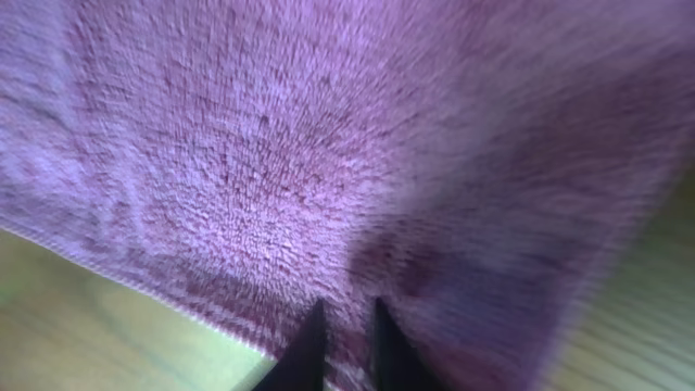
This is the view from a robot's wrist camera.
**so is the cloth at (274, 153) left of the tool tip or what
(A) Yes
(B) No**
(A) Yes

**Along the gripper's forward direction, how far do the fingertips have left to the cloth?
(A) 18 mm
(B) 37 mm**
(A) 18 mm

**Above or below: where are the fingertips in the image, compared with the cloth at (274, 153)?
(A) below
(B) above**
(A) below

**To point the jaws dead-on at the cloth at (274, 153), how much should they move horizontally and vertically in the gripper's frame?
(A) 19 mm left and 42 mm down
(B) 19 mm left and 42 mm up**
(B) 19 mm left and 42 mm up

